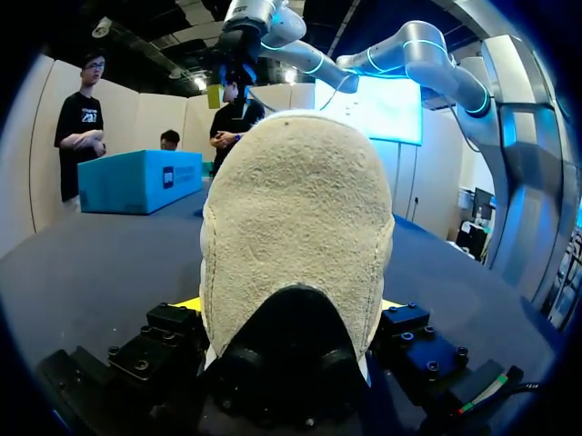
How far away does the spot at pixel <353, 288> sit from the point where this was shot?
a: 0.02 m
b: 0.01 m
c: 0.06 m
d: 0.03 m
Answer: c
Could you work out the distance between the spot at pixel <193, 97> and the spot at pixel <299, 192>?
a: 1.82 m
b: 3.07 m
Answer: b
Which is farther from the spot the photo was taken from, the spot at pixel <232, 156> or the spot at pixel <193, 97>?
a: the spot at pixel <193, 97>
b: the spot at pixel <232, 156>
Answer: a
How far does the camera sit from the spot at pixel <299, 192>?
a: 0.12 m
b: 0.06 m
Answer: b
